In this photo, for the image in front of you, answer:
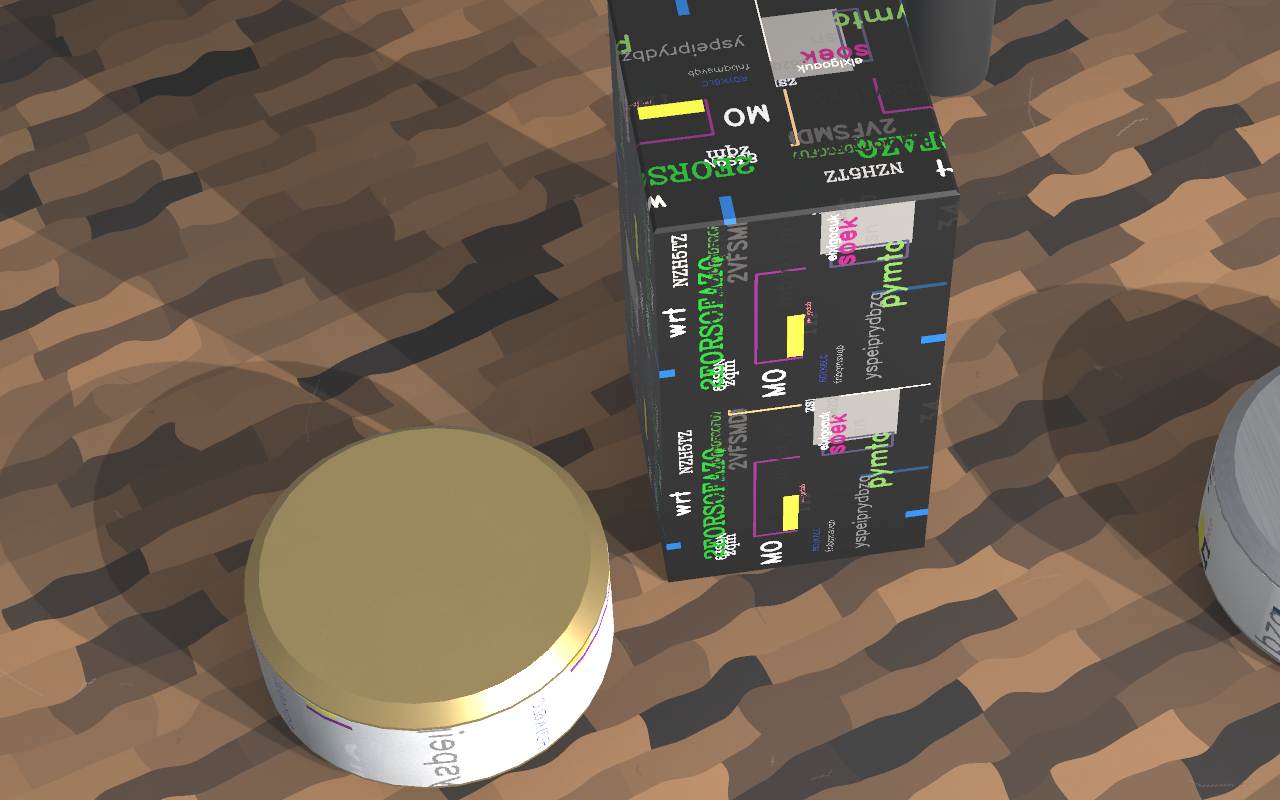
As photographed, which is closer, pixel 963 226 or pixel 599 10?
pixel 963 226

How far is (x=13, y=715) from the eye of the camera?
0.594 m

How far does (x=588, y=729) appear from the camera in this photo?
587 millimetres

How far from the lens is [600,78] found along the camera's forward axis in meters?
0.720

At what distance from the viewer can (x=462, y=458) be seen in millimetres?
593

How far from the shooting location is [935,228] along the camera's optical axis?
521mm

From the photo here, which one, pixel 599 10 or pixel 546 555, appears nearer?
pixel 546 555

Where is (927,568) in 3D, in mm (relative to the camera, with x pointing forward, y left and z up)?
(612, -71, -41)

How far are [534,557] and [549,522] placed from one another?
0.010 metres

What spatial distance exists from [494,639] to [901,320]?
0.382 ft

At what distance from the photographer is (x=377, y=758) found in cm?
56.6

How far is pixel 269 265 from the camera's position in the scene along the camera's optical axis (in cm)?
68.0

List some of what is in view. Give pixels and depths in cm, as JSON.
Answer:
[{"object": "can", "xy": [431, 605], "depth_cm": 56.8}]

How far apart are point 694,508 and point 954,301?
11.7cm

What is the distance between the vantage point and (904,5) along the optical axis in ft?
2.279

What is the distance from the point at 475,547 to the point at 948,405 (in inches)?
5.46

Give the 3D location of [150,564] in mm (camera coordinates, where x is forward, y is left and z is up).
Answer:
(620, 122, -41)
